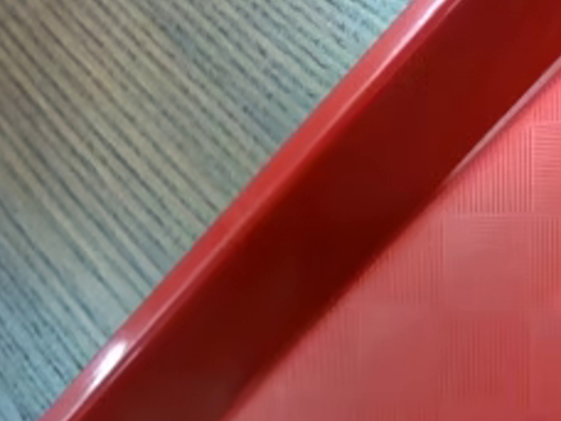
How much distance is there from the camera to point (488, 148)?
0.353ft

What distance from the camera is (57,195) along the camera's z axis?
0.153 m

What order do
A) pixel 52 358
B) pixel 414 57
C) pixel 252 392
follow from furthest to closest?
pixel 52 358
pixel 252 392
pixel 414 57

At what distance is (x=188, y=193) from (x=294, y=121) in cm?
2.2

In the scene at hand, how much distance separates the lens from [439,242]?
0.359ft

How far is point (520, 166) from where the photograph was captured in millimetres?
105

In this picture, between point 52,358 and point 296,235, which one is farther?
point 52,358

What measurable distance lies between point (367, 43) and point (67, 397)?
0.068 meters

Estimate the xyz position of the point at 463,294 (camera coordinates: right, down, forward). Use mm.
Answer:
(25, 11, 107)

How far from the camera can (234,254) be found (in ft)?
0.359

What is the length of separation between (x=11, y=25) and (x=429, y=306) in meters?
0.104

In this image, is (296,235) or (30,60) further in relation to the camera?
(30,60)

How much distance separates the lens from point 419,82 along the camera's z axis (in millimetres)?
101

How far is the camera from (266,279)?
113 millimetres

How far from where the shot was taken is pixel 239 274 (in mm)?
111

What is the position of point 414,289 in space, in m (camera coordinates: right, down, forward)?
(0.019, 0.011, 0.111)

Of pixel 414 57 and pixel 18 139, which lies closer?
pixel 414 57

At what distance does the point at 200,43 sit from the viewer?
0.141 metres

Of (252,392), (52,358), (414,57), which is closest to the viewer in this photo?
(414,57)

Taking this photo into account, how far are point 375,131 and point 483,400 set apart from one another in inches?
1.51

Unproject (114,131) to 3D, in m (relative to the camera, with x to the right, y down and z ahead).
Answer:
(-0.028, -0.014, 0.148)

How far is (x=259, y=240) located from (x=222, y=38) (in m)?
0.045
